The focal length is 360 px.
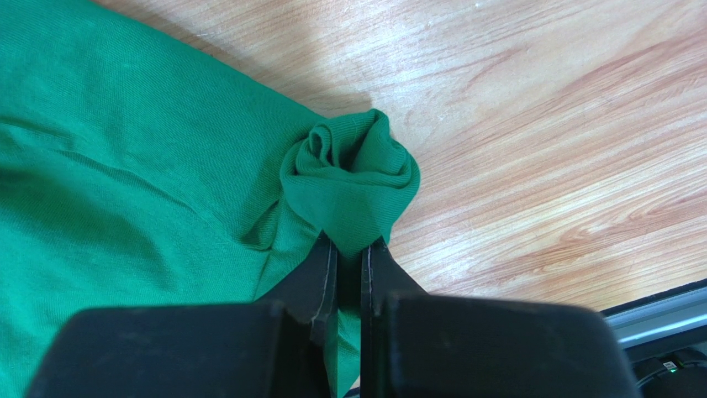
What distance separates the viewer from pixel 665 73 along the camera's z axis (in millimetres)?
158

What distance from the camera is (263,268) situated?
0.176 m

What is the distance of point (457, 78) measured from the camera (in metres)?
0.150

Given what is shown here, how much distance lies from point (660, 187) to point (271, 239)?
0.677 feet

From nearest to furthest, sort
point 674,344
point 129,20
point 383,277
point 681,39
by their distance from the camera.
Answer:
point 383,277
point 129,20
point 681,39
point 674,344

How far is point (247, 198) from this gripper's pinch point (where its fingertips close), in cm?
4.6

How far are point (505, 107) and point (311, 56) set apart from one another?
0.088 metres

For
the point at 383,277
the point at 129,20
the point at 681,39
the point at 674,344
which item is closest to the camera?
the point at 383,277

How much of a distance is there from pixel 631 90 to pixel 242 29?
172mm

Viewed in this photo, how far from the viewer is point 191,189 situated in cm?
15.1

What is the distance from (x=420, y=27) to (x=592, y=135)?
0.102 metres

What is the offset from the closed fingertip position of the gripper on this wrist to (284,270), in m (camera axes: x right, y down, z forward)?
(-0.030, 0.018, 0.021)

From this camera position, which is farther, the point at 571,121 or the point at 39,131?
the point at 571,121

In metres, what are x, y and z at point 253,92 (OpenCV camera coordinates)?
(-0.037, -0.041, 0.139)

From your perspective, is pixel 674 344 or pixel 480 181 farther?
pixel 674 344

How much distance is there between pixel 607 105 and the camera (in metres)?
0.163

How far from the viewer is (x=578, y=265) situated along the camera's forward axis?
213 millimetres

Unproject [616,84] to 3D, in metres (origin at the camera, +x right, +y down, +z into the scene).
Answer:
(0.120, -0.051, 0.158)

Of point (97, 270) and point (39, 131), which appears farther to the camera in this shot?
point (97, 270)

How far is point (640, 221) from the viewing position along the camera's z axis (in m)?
0.200

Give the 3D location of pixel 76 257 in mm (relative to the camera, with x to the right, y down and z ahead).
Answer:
(-124, 27, 160)

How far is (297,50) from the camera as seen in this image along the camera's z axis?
0.455 feet

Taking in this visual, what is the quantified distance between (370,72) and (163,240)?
0.395ft

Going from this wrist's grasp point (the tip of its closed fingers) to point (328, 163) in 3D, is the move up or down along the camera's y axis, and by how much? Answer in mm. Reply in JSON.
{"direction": "up", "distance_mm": 30}

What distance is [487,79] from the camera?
15.2cm

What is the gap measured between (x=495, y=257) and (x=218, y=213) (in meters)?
0.151

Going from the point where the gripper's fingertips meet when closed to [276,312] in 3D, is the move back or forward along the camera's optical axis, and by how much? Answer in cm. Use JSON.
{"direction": "back", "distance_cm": 11.3}
